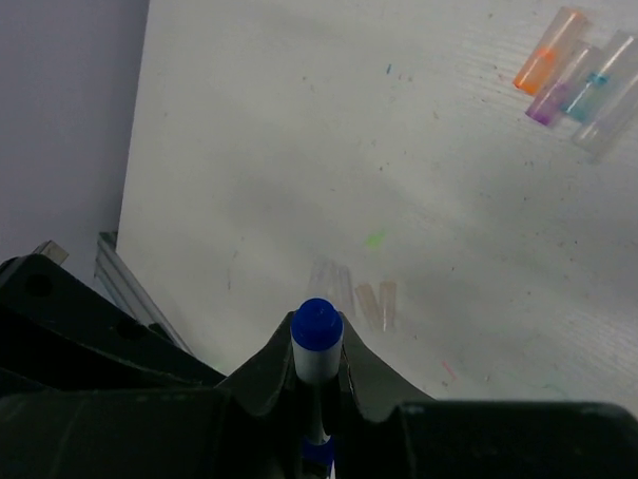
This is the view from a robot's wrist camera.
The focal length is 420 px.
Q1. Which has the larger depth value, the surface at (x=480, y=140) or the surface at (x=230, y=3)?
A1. That would be the surface at (x=230, y=3).

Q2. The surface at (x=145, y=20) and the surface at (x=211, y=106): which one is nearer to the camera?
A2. The nearer one is the surface at (x=211, y=106).

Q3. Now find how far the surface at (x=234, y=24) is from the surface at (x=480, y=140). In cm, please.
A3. Around 25.8 centimetres, point to point.

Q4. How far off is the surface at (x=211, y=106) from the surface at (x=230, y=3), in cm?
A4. The distance is about 9.2 centimetres.

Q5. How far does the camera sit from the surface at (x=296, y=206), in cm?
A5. That's 33.6 centimetres.

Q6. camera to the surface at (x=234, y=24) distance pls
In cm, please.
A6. Roughly 37.2 centimetres from the viewpoint.

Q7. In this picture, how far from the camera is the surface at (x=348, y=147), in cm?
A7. Approximately 29.5 centimetres.

